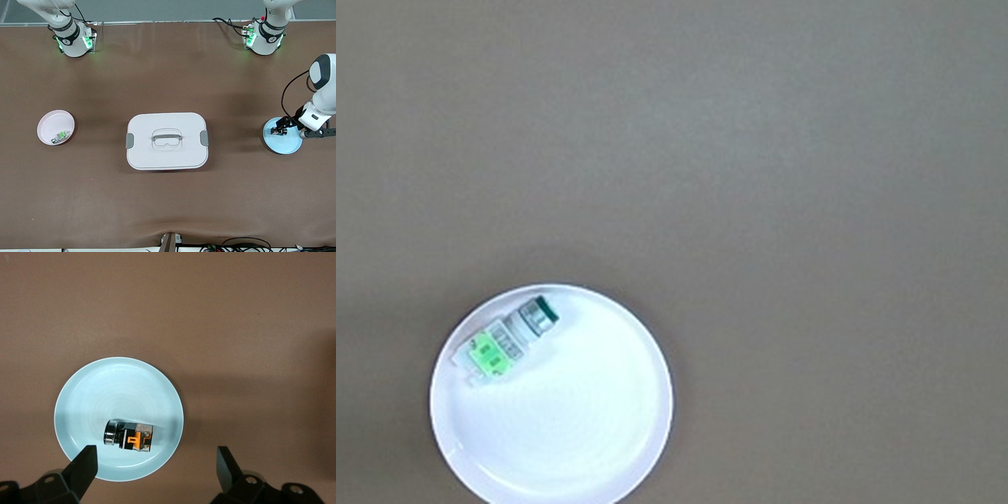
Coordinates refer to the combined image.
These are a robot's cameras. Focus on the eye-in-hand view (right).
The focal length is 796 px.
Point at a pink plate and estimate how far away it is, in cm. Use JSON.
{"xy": [582, 418], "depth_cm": 62.2}
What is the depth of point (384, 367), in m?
0.619
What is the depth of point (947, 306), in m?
0.609
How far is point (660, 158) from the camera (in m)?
0.592
